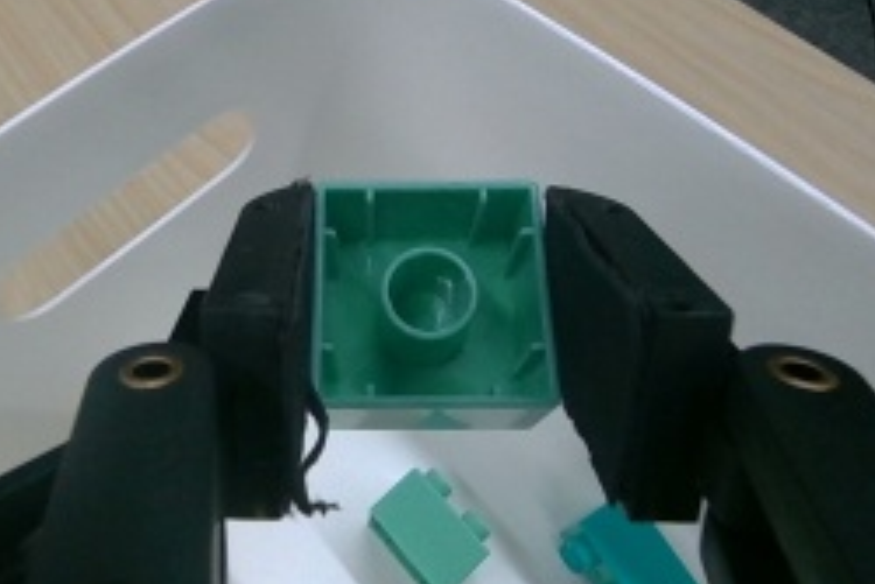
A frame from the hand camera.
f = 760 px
**Of the green block at (432, 344) and the studs-up teal brick at (432, 536), is the green block at (432, 344) the one that isn't nearer the camera?**
no

**A scanner reads this picture one horizontal line at a time, beginning with the top line. Which of the green block at (432, 344) or the studs-up teal brick at (432, 536) does it reach first?**
the green block

